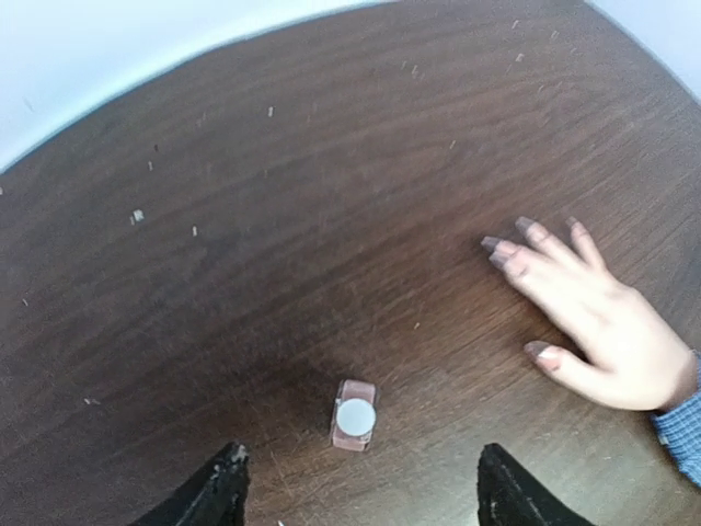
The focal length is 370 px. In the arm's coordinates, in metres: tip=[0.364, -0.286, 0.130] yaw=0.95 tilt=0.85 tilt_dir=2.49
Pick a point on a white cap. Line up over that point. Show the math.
White cap: pixel (356, 415)
Spot straight below the gripper: (357, 449)
Gap right in the picture: about -0.001 m
Gap up in the picture: about 0.017 m
Picture right, in the arm's axes = (cos(yaw), sin(yaw)) = (cos(0.95), sin(0.95)) = (0.582, 0.813)
Picture up, in the arm's axes = (-sin(yaw), cos(yaw)) = (-0.813, 0.582)
Move = gap right * picture right + gap up * picture up = -0.001 * (0.582, 0.813) + 0.017 * (-0.813, 0.582) = (-0.014, 0.009) m
New position = tip + move = (0.364, -0.286) + (-0.014, 0.009) = (0.350, -0.277) m
Distance to move = sqrt((-0.014)^2 + 0.009^2) = 0.017 m
Already lined up (within 0.02 m)? 0.017 < 0.02, so yes
